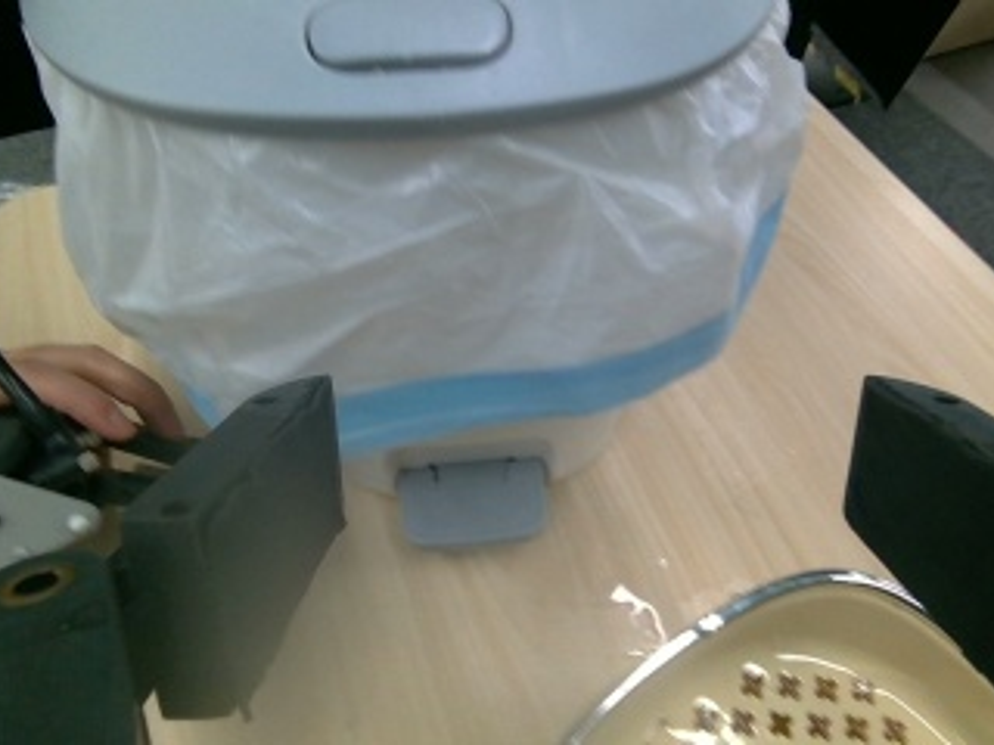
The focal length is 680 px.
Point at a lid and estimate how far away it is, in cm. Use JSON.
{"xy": [302, 66], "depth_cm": 13.3}
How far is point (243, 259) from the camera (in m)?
0.148
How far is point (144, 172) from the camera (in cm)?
14.5
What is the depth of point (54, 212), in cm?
45.7
